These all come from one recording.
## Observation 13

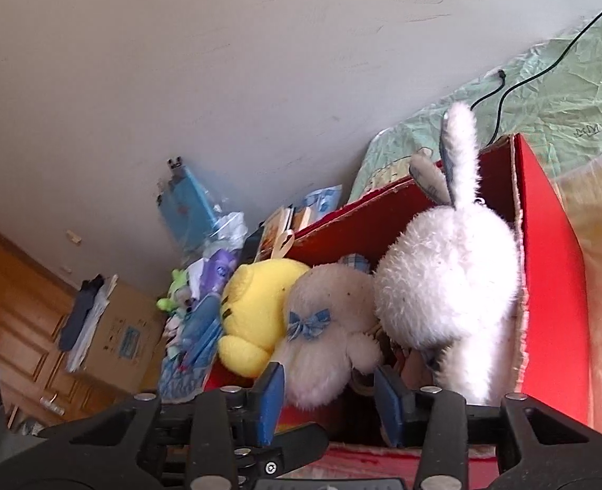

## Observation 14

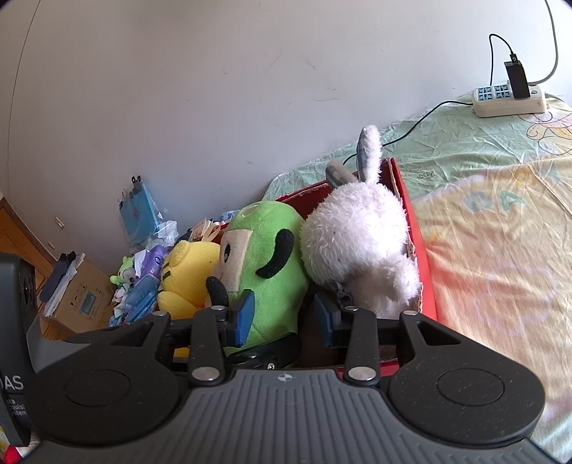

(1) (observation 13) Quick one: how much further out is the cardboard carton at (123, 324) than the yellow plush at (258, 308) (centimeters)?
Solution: 91.4 cm
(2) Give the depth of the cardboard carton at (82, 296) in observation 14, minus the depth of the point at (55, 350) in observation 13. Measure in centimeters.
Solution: -119.5 cm
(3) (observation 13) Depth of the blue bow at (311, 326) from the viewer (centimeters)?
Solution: 26.6 cm
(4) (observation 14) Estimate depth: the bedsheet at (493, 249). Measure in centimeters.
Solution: 22.6 cm
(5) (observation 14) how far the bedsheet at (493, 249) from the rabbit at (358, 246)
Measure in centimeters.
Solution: 20.4 cm
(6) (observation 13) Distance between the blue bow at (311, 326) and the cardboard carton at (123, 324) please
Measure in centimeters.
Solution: 116.9 cm
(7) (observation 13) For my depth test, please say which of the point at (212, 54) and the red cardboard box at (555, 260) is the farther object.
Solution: the point at (212, 54)
